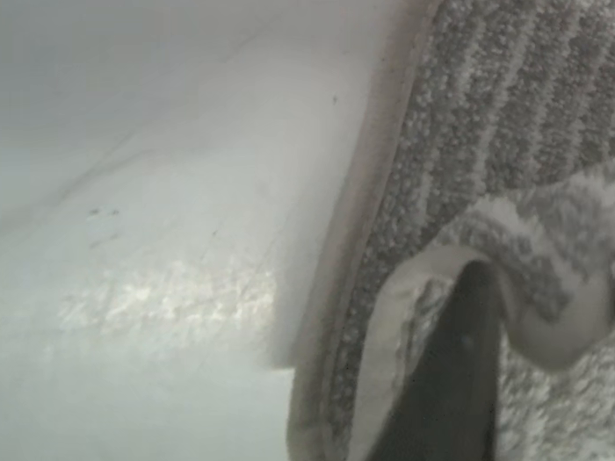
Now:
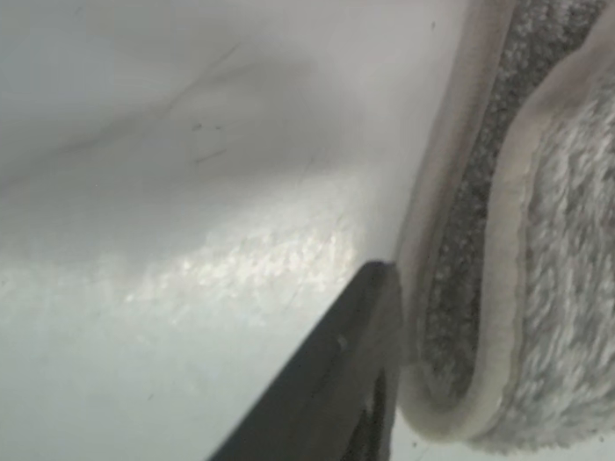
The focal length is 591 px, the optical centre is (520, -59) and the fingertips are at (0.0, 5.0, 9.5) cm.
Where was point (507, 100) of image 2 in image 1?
[409, 167]
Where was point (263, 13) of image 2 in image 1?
[159, 101]
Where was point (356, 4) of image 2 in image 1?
[254, 84]
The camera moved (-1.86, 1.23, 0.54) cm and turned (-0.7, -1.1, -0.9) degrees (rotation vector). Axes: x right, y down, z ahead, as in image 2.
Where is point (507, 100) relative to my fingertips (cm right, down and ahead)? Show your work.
Match in image 1: (409, 167)
Lens distortion: small
Corrected for the turn = (409, 167) rotated by (0.7, 1.1, 0.9) degrees = (418, 156)
Parallax in x = 418 − 507 = -89 px
Pixels from centre = 418 − 520 = -102 px
Depth = (focal length × move right − pixels from centre × move ahead) / parallax = (591 × (-1.86) − (-102) × 0.54) / (-89) = (-1099.26 − (-55.08)) / (-89) = -1044.18 / (-89) = 11.7 cm
Right of the camera ≈ -0.3 cm
Down from the camera ≈ 2.9 cm
Offset = (right, down, depth) − fingertips = (-0.3, 2.9, 11.7) − (0.0, 5.0, 9.5) = (-0.3, -2.1, 2.2) cm
Between the fingers? no
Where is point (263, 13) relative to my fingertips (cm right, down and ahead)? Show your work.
Match in image 1: (159, 101)
Lens distortion: small
Corrected for the turn = (159, 101) rotated by (0.7, 1.1, 0.9) degrees = (173, 86)
Parallax in x = 173 − 263 = -90 px
Pixels from centre = 173 − 520 = -347 px
Depth = (focal length × move right − pixels from centre × move ahead) / parallax = (591 × (-1.86) − (-347) × 0.54) / (-90) = (-1099.26 − (-187.38)) / (-90) = -911.88 / (-90) = 10.1 cm
Right of the camera = (x − centre x) × depth / focal length = (263 − 520) × 10.1 / 591 = -4.4 cm
Down from the camera = (y − centre y) × depth / focal length = (13 − (-59)) × 10.1 / 591 = 1.2 cm
Offset = (right, down, depth) − fingertips = (-4.4, 1.2, 10.1) − (0.0, 5.0, 9.5) = (-4.4, -3.8, 0.6) cm
Between the fingers? no
